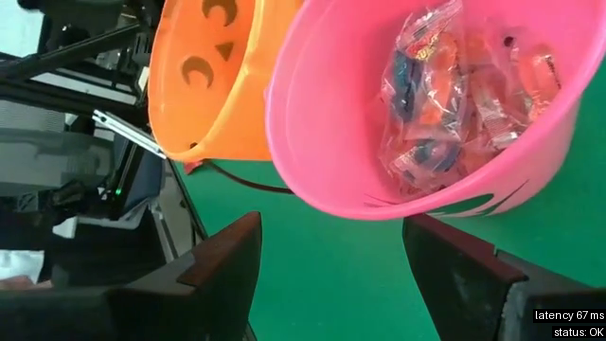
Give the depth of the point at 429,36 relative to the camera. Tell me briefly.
15.1 centimetres.
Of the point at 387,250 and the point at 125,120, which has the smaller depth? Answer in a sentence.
That would be the point at 387,250.
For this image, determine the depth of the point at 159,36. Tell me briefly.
About 29.2 centimetres from the camera.
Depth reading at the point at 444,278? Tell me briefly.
8.0 centimetres or so.
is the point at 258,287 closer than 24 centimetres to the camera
No.
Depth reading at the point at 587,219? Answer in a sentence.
That's 17.0 centimetres.
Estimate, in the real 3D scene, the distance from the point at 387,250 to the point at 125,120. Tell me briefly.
approx 55.2 centimetres
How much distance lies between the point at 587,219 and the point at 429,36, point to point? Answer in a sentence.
They're about 13.5 centimetres apart.
